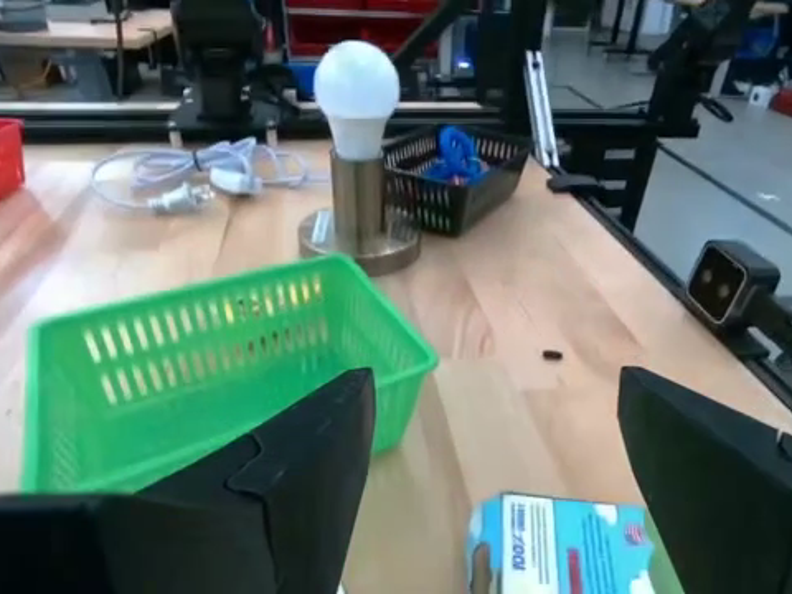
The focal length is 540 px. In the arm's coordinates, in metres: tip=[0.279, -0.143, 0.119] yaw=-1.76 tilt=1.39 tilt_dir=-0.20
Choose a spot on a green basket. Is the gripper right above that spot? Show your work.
Green basket: at (170, 368)
Going straight down, the gripper lands: below the image
Error right in the image ≈ -0.153 m
Error up in the image ≈ 0.139 m
Image right, in the arm's axes = (cos(yaw), sin(yaw)) = (cos(-1.76), sin(-1.76)) = (-0.188, -0.982)
Image up, in the arm's axes = (-sin(yaw), cos(yaw)) = (0.982, -0.188)
Move = error right × image right + error up × image up = -0.153 × (-0.188, -0.982) + 0.139 × (0.982, -0.188) = (0.165, 0.124) m
Target = tip + move = (0.279, -0.143) + (0.165, 0.124) = (0.444, -0.019) m
Length of the move = √(0.165² + 0.124²) = 0.206 m
Lined up (within 0.02 m)? 0.206 ≥ 0.02, so no
